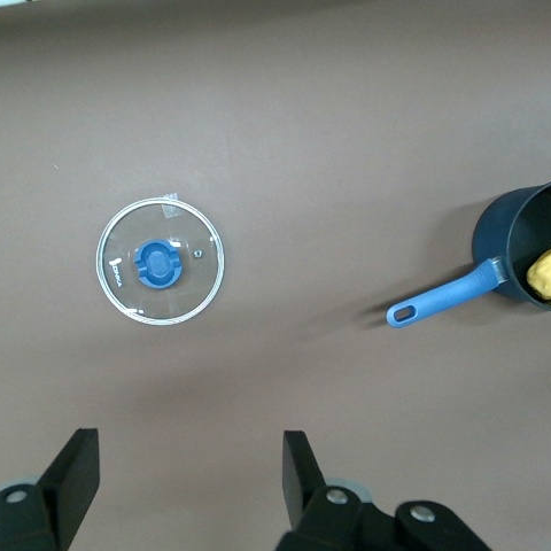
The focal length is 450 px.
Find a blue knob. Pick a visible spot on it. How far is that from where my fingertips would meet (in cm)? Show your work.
Where the fingertips would meet: at (191, 448), depth ≈ 16.4 cm
Blue knob: at (158, 263), depth ≈ 55.5 cm
Forward = object depth - fingertip depth = 55.5 - 16.4 = 39.1 cm
Right of the fingertips ≈ -6.5 cm
Down from the fingertips ≈ -8.4 cm
Distance = √(forward² + right² + down²) = √(39.1² + (-6.5)² + (-8.4)²) = 40.5 cm
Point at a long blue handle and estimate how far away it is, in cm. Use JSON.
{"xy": [487, 276], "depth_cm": 54.8}
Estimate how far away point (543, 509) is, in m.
0.675
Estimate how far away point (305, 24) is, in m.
0.586
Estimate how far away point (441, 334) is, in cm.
63.8
